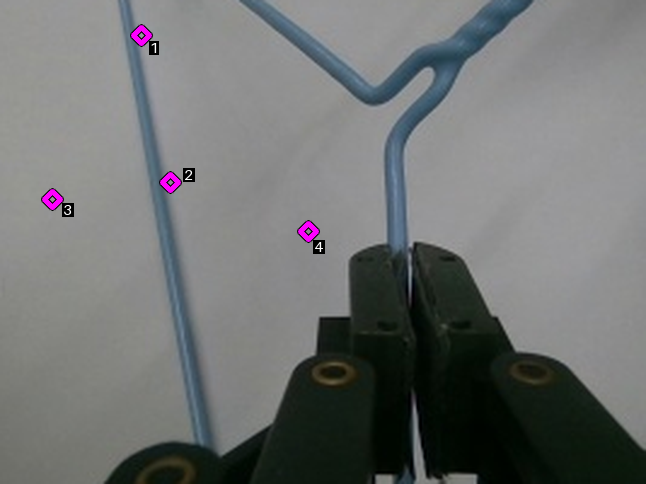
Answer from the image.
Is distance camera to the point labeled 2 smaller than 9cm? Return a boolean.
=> false
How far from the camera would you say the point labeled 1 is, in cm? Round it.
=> 23cm
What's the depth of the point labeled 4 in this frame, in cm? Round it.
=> 18cm
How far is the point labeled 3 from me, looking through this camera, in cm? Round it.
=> 20cm
